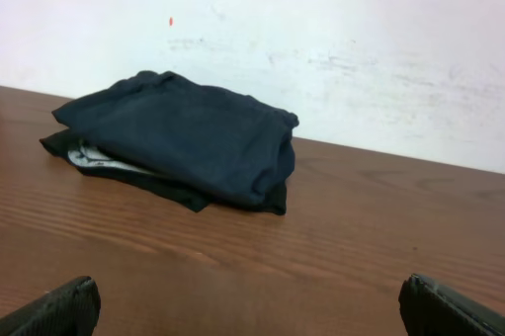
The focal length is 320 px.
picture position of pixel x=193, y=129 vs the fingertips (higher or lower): Higher.
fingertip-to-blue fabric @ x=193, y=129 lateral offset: Left 6.6 cm.
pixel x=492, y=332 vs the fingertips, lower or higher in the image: Lower.
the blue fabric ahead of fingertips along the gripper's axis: 28.1 cm.
